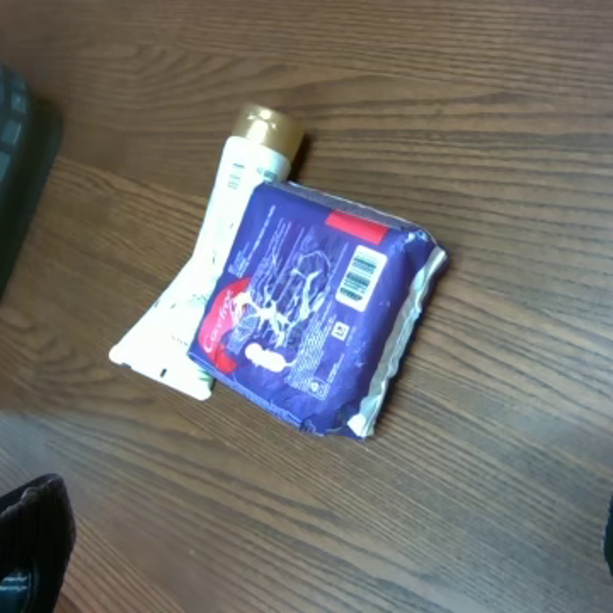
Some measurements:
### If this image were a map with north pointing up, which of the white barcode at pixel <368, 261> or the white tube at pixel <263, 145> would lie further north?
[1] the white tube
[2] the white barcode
1

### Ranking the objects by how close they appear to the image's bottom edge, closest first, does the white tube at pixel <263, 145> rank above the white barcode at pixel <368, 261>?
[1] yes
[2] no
2

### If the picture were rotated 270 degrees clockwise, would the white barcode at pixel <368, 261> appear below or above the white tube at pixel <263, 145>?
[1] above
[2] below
1

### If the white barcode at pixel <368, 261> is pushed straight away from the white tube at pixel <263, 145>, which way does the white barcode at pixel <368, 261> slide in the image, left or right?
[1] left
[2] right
2

